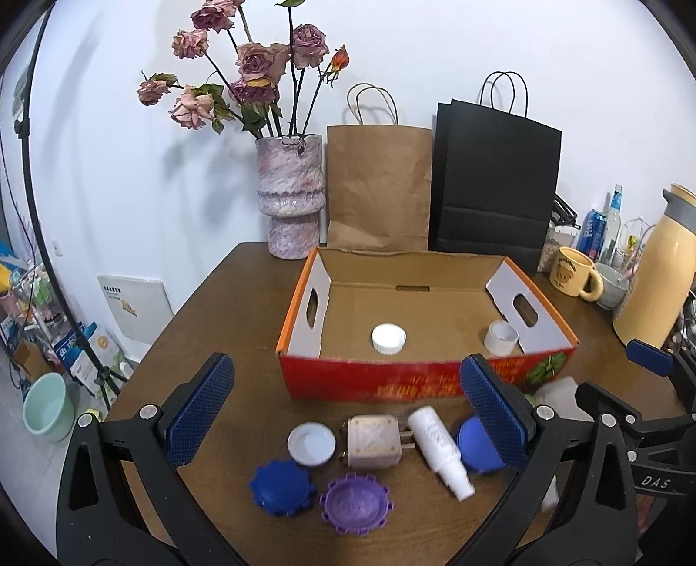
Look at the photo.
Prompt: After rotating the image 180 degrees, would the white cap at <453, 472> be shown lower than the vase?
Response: no

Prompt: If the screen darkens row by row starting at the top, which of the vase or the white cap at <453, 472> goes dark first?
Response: the vase

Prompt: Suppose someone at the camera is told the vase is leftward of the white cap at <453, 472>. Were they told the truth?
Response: yes

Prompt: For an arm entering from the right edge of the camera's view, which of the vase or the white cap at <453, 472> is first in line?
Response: the white cap

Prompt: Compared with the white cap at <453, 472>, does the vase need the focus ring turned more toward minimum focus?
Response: no

